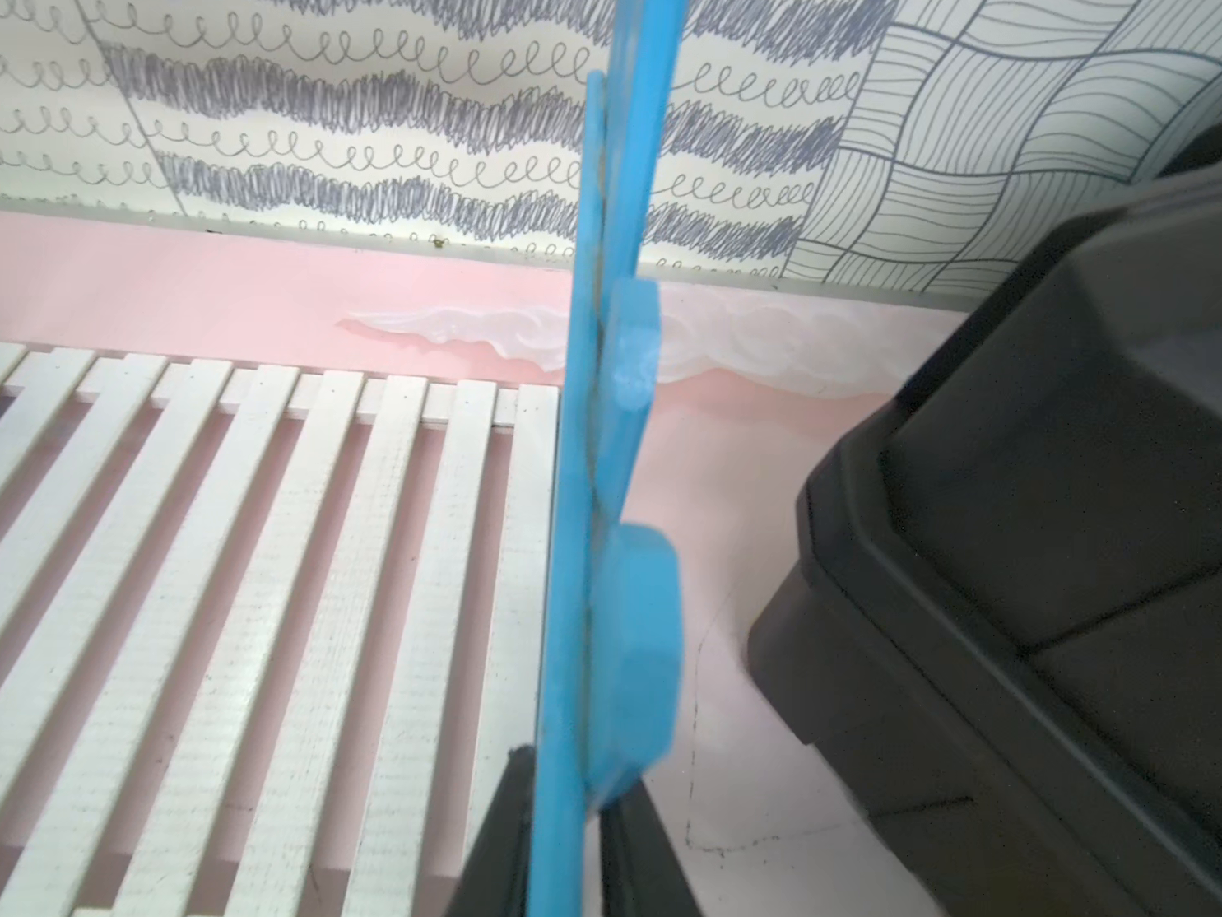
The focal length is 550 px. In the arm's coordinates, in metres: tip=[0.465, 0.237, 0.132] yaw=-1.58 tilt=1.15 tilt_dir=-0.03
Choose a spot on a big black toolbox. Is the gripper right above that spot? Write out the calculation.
Big black toolbox: pixel (1056, 635)
Spot straight below the gripper: (552, 847)
Offset right in the image ≈ 0.088 m
Offset up in the image ≈ 0.020 m
Image right, in the arm's axes = (cos(yaw), sin(yaw)) = (cos(-1.58), sin(-1.58)) = (-0.009, -1.000)
Image up, in the arm's axes = (-sin(yaw), cos(yaw)) = (1.000, -0.009)
Move = offset right * image right + offset up * image up = 0.088 * (-0.009, -1.000) + 0.020 * (1.000, -0.009) = (0.019, -0.088) m
Target = tip + move = (0.465, 0.237) + (0.019, -0.088) = (0.484, 0.149) m
Distance to move = sqrt(0.019^2 + (-0.088)^2) = 0.090 m
Lined up (within 0.02 m)? 0.090 >= 0.02, so no
